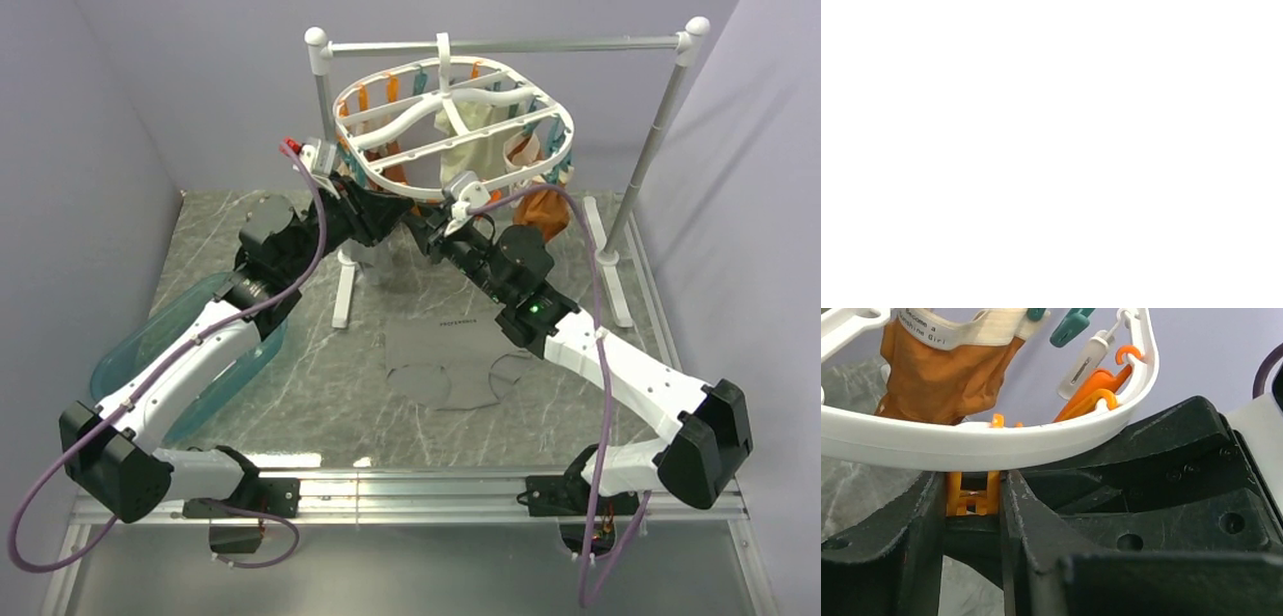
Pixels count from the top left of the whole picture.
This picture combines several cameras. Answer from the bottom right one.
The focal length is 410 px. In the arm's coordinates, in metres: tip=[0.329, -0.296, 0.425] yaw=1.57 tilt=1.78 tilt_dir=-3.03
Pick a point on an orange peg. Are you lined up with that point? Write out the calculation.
Orange peg: pixel (970, 496)
Going straight down, the gripper lands at: (970, 479)
Gap right in the picture ≈ 0.004 m
Gap up in the picture ≈ -0.001 m
Picture right, in the arm's axes = (cos(yaw), sin(yaw)) = (cos(1.57), sin(1.57)) = (0.001, 1.000)
Picture up, in the arm's axes = (-sin(yaw), cos(yaw)) = (-1.000, 0.001)
Move = gap right × picture right + gap up × picture up = 0.004 × (0.001, 1.000) + (-0.001) × (-1.000, 0.001) = (0.001, 0.004) m
Target = tip + move = (0.329, -0.296) + (0.001, 0.004) = (0.330, -0.292) m
Distance to move = √(0.001² + 0.004²) = 0.004 m
Lined up (within 0.02 m)? 0.004 < 0.02, so yes
